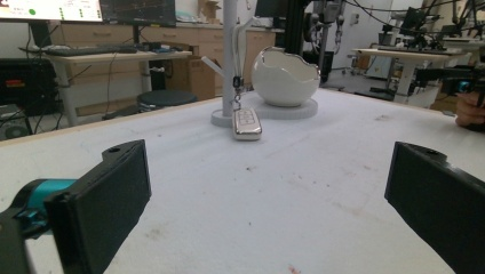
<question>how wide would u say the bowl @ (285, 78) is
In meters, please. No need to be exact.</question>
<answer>approximately 0.12 meters</answer>
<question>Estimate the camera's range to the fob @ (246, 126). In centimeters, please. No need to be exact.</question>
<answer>approximately 37 centimeters</answer>
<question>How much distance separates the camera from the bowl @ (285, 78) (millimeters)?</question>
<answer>approximately 435 millimeters</answer>
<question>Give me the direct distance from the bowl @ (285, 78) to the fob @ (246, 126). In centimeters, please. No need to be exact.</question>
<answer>approximately 13 centimeters</answer>
